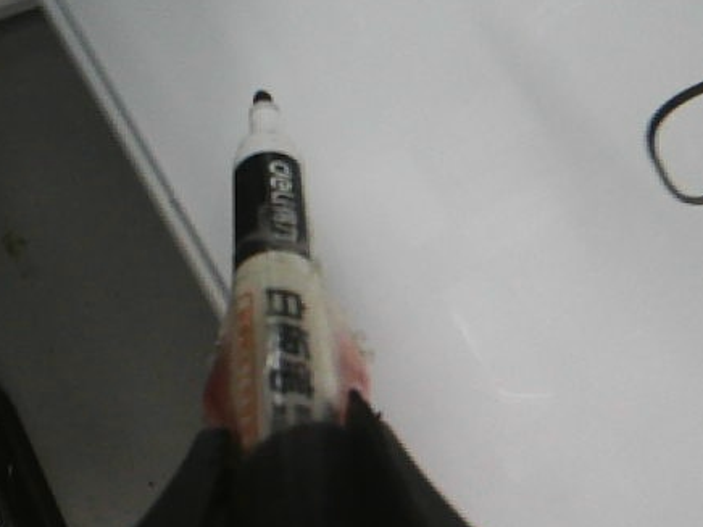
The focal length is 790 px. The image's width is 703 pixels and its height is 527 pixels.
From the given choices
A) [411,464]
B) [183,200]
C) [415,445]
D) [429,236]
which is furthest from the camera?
[183,200]

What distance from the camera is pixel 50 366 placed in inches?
37.75

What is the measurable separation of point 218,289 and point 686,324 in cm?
23.9

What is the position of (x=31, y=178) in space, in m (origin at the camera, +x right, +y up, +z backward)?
(-0.423, 0.113, -1.021)

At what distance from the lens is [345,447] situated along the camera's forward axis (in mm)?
106

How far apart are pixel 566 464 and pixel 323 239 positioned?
146mm

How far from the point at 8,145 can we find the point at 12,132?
0.019 meters

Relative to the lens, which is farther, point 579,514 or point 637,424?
point 579,514

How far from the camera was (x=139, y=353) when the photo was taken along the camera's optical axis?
3.239 ft

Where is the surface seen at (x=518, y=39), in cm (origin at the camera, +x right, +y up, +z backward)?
(6.2, 8.3, -30.1)

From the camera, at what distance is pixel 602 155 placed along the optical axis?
0.952 feet

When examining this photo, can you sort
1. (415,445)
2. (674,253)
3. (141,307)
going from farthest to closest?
(141,307) > (415,445) > (674,253)

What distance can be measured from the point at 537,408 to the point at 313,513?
0.821 ft

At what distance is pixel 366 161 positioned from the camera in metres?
0.353

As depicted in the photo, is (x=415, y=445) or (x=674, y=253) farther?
(x=415, y=445)

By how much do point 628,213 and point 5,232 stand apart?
2.925 feet

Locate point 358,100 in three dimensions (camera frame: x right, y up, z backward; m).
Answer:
(0.003, 0.072, -0.350)

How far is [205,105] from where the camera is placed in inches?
16.25

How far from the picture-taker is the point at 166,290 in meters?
1.014

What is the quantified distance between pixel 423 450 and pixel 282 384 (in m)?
0.259

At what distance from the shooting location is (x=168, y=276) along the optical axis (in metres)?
1.018

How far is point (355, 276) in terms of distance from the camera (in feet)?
1.216

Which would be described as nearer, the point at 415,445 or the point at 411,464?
the point at 411,464
